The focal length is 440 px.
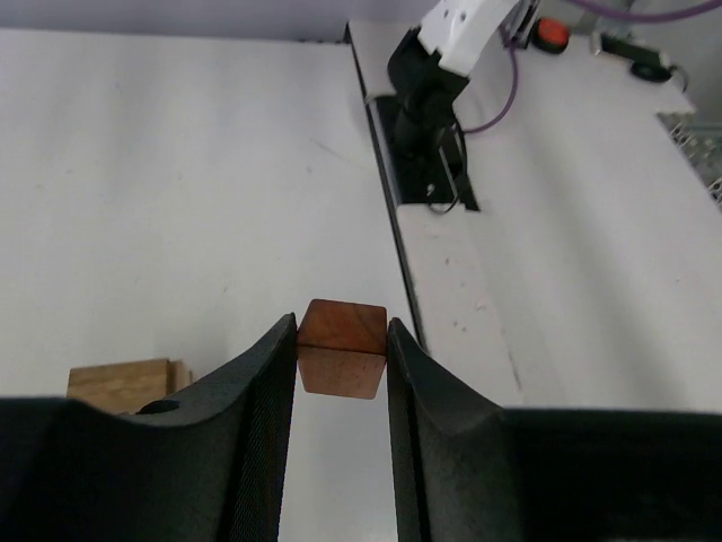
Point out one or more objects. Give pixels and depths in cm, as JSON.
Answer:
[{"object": "reddish-brown cube", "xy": [342, 348], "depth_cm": 13.6}]

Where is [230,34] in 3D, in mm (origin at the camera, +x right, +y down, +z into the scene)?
(-209, -388, 710)

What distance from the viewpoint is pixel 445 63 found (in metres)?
0.46

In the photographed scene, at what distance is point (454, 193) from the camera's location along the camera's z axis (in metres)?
0.57

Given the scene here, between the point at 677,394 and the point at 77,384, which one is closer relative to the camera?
the point at 77,384

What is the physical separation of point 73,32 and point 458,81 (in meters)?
0.56

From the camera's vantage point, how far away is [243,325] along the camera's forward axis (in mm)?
448

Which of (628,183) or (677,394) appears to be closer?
(677,394)

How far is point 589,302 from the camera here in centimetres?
54.1

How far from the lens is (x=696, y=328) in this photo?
0.54 m

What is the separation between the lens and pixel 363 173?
0.58 metres

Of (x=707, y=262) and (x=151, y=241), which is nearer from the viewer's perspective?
(x=151, y=241)

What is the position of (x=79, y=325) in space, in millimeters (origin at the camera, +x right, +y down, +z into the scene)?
(-270, 50, 422)

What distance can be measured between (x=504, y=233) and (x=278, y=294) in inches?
11.93

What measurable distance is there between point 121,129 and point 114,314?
0.26m

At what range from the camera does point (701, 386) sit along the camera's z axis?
0.50 metres

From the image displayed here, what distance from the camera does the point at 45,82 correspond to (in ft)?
1.87

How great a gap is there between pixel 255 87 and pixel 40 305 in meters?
0.39
